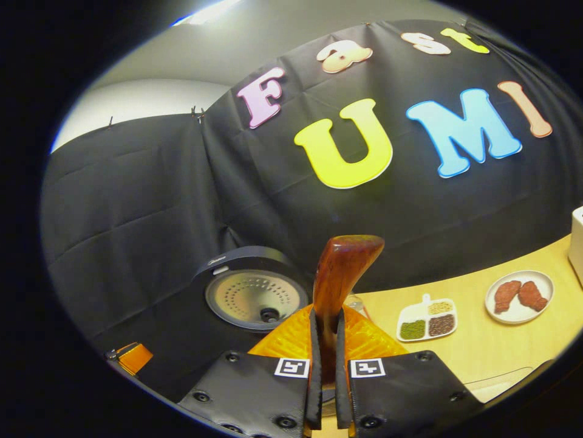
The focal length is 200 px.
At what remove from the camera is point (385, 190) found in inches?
24.38

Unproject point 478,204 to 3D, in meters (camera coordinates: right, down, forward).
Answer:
(0.637, -0.064, 0.443)

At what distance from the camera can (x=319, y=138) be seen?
0.688 meters

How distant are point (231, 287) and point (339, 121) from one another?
0.708 m

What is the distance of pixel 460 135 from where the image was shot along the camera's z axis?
16.79 inches

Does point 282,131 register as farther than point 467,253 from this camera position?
Yes

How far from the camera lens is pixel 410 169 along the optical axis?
0.560 m

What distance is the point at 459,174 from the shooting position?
46.7cm

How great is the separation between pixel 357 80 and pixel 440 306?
969 millimetres

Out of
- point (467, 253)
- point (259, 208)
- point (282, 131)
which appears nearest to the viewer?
point (467, 253)

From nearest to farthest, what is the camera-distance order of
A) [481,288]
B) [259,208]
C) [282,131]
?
[481,288] → [282,131] → [259,208]

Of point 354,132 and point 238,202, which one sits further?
point 238,202

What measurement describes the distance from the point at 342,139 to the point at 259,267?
23.81 inches

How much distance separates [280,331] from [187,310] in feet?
2.653

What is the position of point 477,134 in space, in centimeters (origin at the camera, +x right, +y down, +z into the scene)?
(62.7, -35.7, 38.3)

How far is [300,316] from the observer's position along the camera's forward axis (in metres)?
0.116

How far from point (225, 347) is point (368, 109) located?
1249 millimetres

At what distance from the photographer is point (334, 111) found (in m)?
0.652

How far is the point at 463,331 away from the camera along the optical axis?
0.810 feet

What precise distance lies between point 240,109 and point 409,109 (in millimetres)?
847

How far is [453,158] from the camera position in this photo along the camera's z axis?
46.5 centimetres

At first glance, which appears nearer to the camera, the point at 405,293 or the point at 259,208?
the point at 405,293

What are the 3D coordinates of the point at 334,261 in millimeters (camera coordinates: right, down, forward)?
(21, 25, 95)
